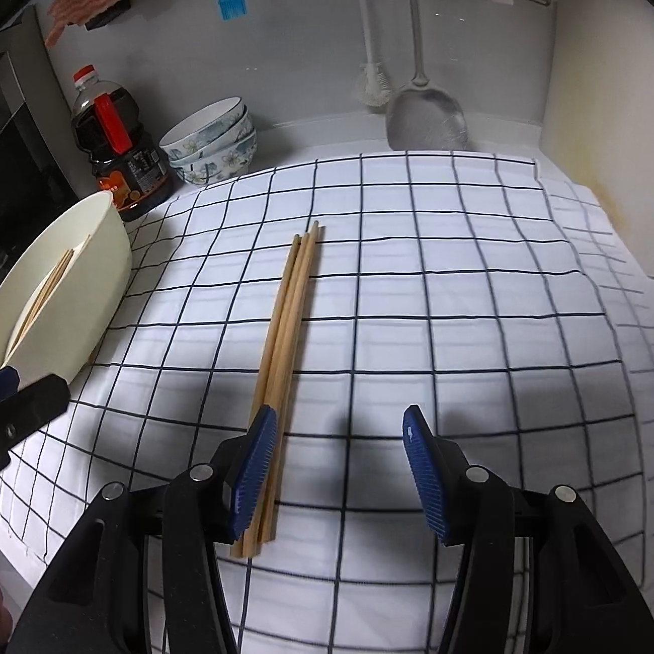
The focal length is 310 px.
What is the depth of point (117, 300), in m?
0.24
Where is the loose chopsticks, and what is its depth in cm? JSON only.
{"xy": [288, 323], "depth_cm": 20.4}
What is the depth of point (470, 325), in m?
0.19
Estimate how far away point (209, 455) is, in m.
0.17
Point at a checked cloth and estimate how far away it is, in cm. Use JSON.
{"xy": [464, 312], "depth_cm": 19.4}
